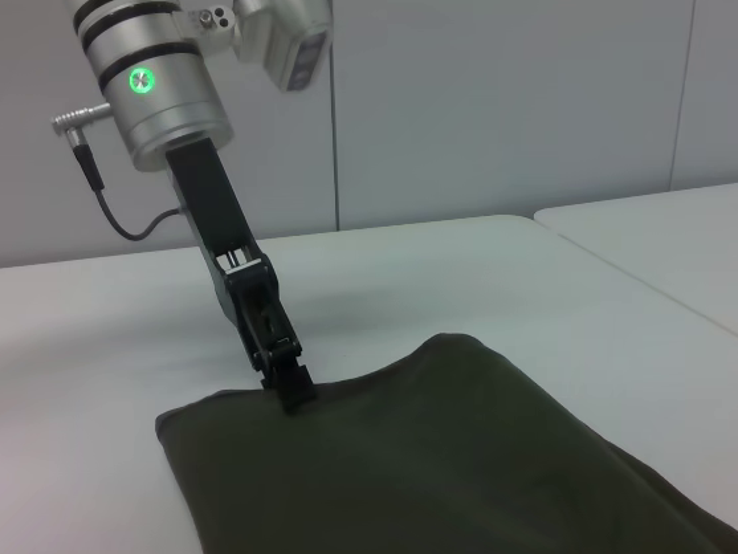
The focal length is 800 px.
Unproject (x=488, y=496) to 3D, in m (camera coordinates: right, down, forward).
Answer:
(0.057, 0.106, 0.384)

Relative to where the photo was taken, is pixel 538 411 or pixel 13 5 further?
pixel 13 5

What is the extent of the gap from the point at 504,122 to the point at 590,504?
1.694 ft

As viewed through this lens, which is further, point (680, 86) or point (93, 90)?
point (680, 86)

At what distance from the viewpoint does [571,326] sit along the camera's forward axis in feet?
1.90

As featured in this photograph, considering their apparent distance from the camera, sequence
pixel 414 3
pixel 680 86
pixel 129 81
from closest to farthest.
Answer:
pixel 129 81 → pixel 414 3 → pixel 680 86

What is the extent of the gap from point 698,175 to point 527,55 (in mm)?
267

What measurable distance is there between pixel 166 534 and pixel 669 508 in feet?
0.78

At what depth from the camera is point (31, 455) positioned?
0.45 meters

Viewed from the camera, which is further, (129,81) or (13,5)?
(13,5)

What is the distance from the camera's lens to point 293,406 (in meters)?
0.47

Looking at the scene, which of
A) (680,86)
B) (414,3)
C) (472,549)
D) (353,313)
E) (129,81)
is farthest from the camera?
(680,86)

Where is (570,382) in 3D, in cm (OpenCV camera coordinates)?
(12.7, 6.7, 50.3)

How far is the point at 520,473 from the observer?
398 millimetres

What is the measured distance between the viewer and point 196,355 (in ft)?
1.82

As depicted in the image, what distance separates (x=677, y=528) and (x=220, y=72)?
542 mm

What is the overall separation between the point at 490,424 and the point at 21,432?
26.8 cm

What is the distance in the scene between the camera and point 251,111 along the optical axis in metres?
0.74

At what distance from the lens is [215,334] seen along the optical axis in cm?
58.6

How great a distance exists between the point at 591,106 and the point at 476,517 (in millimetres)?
580

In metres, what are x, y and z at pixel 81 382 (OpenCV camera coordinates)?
(-0.184, 0.068, 0.524)

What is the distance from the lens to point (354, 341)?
56.8 centimetres

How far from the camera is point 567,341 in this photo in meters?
0.56
